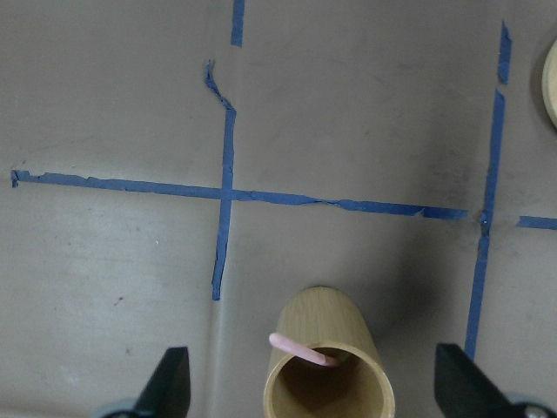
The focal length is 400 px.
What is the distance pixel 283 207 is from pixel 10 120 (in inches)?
10.64

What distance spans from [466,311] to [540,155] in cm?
15.3

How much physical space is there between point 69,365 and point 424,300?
347 millimetres

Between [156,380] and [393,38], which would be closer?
[156,380]

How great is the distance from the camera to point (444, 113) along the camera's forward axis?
355 millimetres

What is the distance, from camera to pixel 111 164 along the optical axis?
374mm

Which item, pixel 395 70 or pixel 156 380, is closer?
pixel 156 380

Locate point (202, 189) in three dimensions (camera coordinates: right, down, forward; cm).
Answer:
(-7.5, -1.6, 37.2)

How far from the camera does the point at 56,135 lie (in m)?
0.38

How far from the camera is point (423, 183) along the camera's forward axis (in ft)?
1.18

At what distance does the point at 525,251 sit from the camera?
1.183 ft

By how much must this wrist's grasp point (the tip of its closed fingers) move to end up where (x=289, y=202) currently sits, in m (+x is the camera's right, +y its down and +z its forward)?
(-0.006, -0.064, 0.209)

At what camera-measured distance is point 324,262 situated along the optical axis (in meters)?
0.37

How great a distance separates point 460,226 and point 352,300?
0.388 ft

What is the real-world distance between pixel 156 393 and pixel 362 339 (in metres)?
0.19

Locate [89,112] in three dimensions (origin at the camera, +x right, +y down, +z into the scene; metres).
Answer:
(-0.180, -0.087, 0.372)

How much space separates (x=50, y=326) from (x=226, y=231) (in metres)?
0.20

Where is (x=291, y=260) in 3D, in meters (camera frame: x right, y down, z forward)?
(0.008, 0.050, 0.372)

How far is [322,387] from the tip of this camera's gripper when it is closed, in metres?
0.20

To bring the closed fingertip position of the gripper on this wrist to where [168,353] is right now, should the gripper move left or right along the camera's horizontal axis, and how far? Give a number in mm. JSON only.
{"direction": "left", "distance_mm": 50}

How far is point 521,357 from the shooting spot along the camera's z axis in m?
0.37

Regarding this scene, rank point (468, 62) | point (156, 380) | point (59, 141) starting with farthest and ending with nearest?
point (59, 141)
point (468, 62)
point (156, 380)

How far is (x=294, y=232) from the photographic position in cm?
37.0

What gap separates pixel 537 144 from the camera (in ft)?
1.16

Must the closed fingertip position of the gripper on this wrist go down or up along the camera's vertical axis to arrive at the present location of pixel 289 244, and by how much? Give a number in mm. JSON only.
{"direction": "up", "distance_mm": 25}

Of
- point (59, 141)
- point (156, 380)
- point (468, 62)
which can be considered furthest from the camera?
point (59, 141)
